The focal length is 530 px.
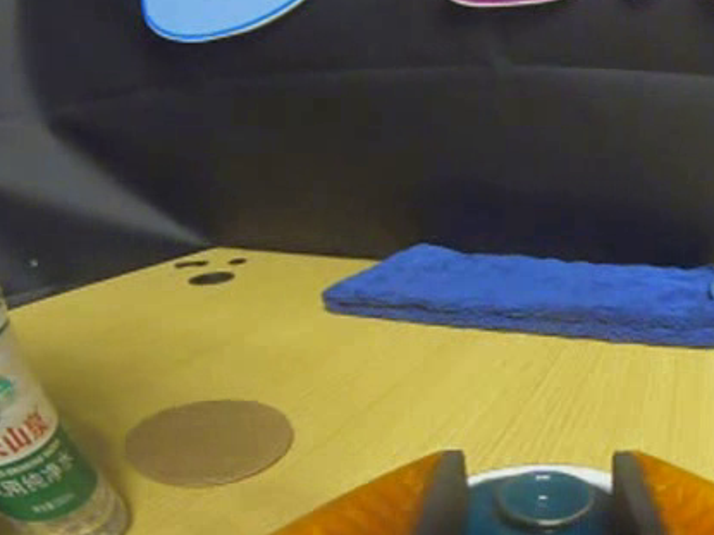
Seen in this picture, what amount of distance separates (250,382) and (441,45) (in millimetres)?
360

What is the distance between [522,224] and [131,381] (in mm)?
392

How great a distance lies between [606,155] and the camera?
16.31 inches

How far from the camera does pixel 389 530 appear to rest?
0.330 feet

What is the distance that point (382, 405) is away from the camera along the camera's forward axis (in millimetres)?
294

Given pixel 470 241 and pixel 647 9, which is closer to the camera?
pixel 647 9

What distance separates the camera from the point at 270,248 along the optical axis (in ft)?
2.25

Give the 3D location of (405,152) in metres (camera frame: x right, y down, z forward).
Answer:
(0.044, -0.131, 0.515)

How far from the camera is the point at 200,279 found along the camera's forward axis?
605 mm

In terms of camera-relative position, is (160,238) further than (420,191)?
Yes

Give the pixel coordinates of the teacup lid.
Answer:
[542,525]

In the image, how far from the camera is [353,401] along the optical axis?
0.30 m

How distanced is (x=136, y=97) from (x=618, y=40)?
58.9cm

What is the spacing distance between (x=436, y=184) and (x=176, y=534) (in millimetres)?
430

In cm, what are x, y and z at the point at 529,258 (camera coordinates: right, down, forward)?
(16.5, -1.0, 48.4)

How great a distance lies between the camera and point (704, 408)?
0.23m

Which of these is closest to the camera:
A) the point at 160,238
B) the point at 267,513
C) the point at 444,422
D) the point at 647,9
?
the point at 267,513

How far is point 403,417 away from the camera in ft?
0.91
